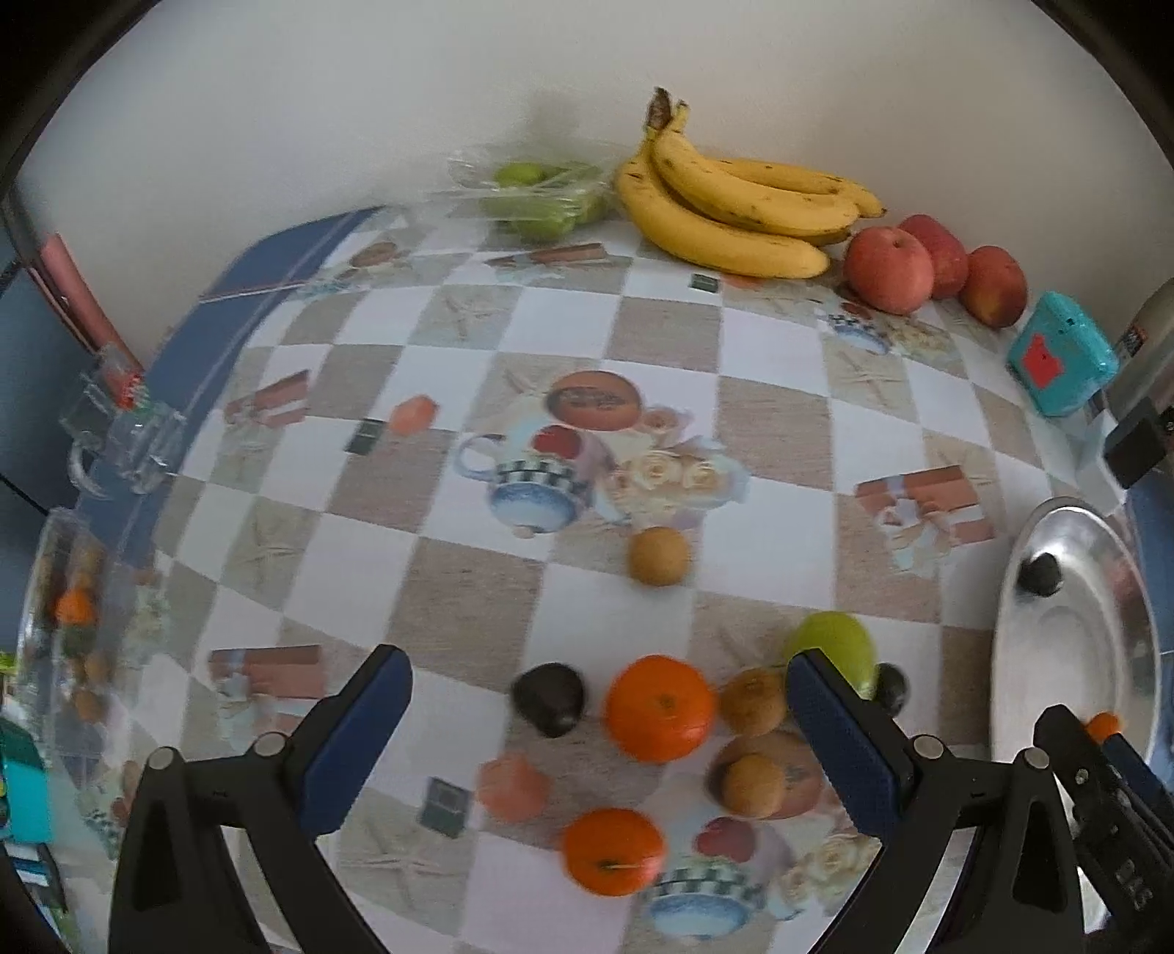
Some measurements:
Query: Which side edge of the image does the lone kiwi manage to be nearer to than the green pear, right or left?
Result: Left.
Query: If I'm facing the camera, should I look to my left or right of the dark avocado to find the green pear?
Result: Left.
